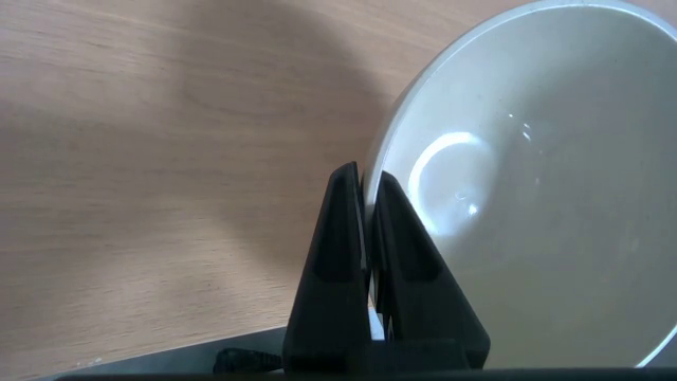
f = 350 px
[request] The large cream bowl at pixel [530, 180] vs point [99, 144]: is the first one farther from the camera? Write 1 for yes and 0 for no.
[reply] 1
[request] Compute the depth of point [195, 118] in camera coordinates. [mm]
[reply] about 139 millimetres
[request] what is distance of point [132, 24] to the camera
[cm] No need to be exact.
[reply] about 14 centimetres
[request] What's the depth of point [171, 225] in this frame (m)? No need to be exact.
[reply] about 0.12 metres
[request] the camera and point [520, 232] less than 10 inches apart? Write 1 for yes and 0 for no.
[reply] 1
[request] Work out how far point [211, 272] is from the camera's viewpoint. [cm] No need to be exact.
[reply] about 13 centimetres
